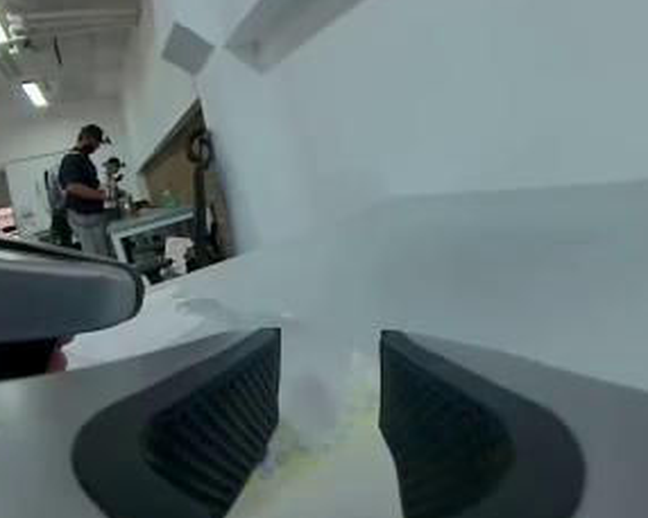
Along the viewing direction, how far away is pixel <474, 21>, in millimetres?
589 mm.
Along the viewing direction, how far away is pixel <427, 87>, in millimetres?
769 mm.
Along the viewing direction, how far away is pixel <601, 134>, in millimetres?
505 mm.
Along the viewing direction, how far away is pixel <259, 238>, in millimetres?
1506 mm.
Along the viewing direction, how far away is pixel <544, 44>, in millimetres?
502 mm.
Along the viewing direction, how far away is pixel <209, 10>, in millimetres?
1180 mm.
